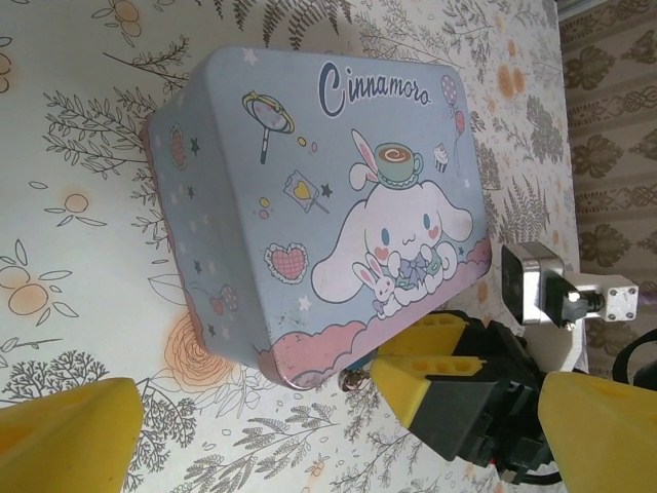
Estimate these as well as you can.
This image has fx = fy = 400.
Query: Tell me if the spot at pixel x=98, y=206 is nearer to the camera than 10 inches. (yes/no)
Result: yes
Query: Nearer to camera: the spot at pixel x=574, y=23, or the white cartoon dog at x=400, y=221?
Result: The white cartoon dog at x=400, y=221 is closer.
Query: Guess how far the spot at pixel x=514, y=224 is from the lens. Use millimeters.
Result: Close to 459 millimeters.
